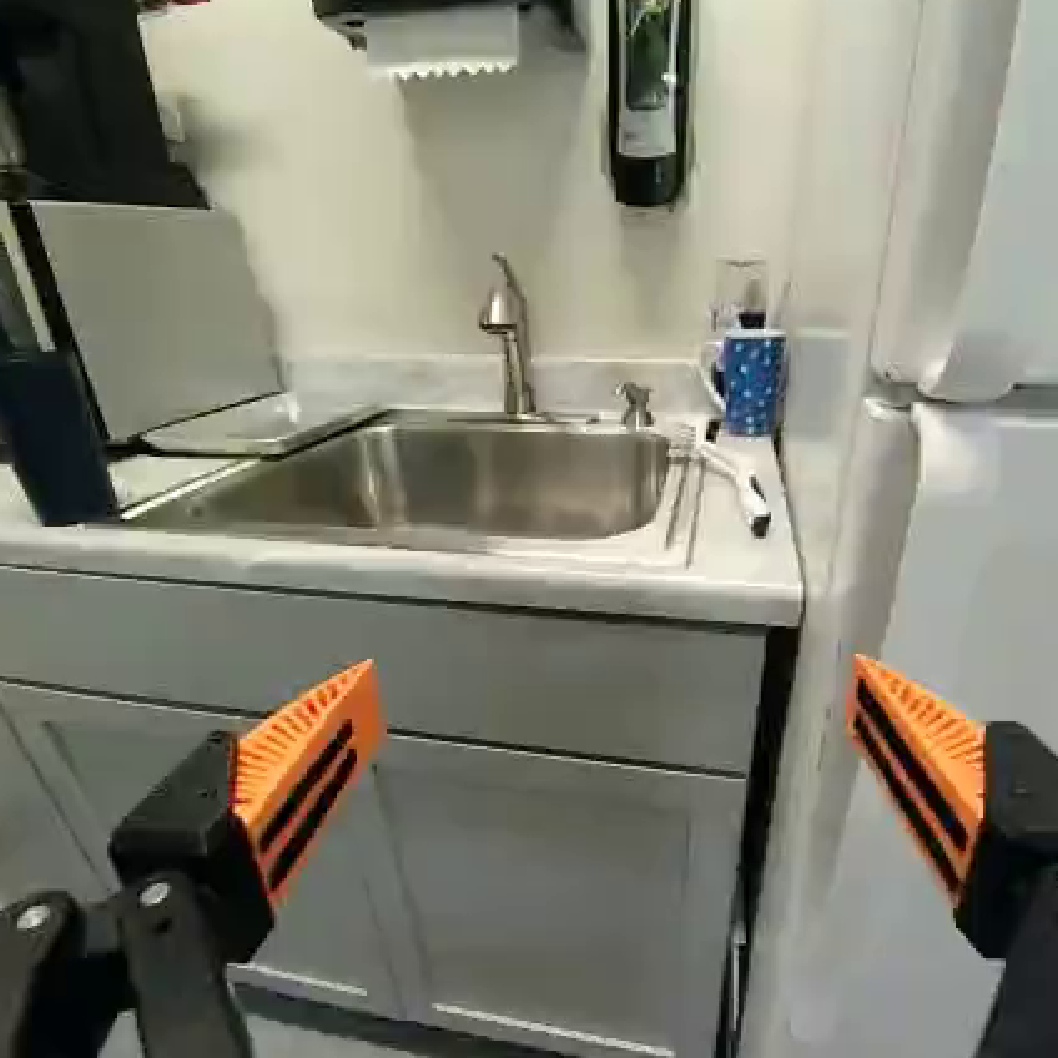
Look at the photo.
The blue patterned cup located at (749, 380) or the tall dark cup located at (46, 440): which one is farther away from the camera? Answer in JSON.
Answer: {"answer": "blue patterned cup"}
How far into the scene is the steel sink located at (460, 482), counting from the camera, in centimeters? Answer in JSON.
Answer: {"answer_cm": 100.0}
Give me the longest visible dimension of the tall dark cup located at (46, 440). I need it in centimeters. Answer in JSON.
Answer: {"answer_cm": 17.9}
